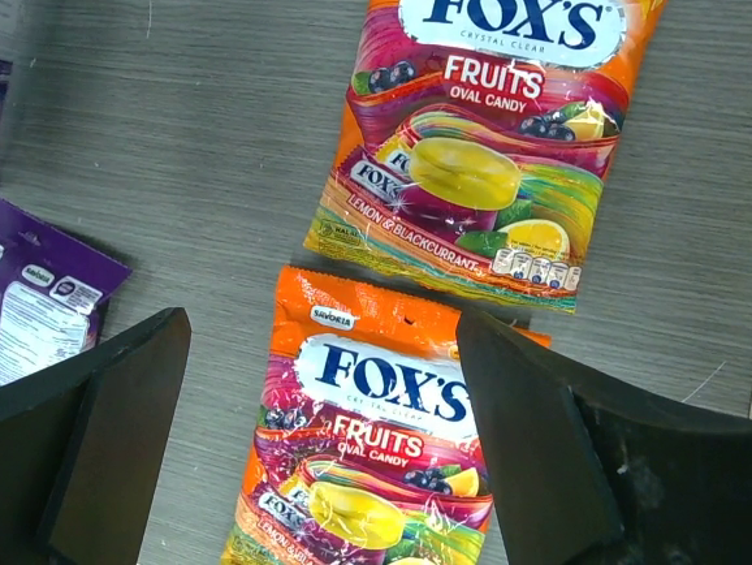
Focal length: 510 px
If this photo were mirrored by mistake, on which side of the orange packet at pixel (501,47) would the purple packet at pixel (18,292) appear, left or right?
right
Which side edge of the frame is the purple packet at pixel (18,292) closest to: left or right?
left
